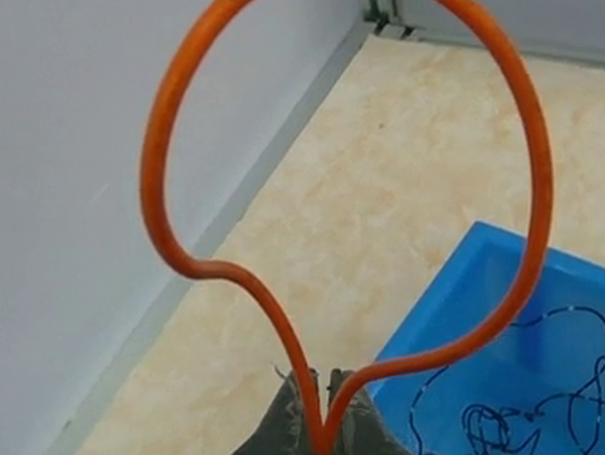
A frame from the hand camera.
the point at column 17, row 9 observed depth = 444 millimetres
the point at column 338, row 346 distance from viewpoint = 510 millimetres
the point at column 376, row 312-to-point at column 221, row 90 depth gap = 94 millimetres
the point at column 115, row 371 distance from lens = 548 millimetres
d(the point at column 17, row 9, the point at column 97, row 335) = 226 millimetres
